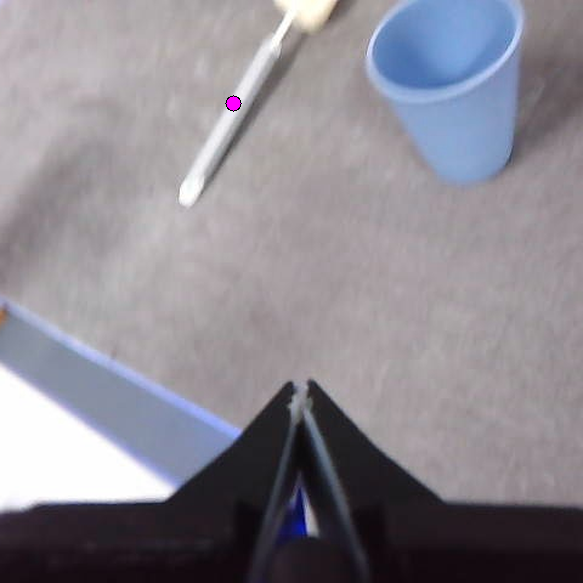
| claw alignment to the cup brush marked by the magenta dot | 59 mm left / 50 mm up. |
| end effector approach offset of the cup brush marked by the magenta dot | 400 mm. |
